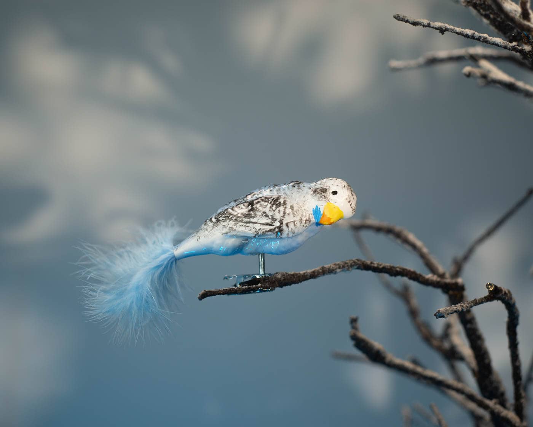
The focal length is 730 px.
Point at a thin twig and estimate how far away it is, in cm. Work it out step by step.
Location: (334, 268)
Edge pixels: (198, 296), (460, 279)
Size in pixels = √((460 - 198)² + (296 - 279)²) = 263 px
Real size ≈ 13.4 cm
Depth = focal length × real size / size in pixels = 730 × 13.4 / 263 = 37.2 cm
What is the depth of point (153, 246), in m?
0.383
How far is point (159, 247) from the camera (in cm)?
38.2
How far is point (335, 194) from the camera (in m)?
0.375
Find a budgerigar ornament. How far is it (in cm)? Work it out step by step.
Location: (227, 233)
Edge pixels: (84, 301), (348, 186)
Size in pixels = √((348 - 84)² + (301 - 186)²) = 288 px
Real size ≈ 14.9 cm
Depth = focal length × real size / size in pixels = 730 × 14.9 / 288 = 37.8 cm
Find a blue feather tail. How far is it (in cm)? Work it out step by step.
Location: (133, 283)
Edge pixels: (113, 340), (163, 222)
Size in pixels = √((163 - 113)² + (340 - 222)²) = 128 px
Real size ≈ 6.7 cm
Depth = focal length × real size / size in pixels = 730 × 6.7 / 128 = 38.2 cm
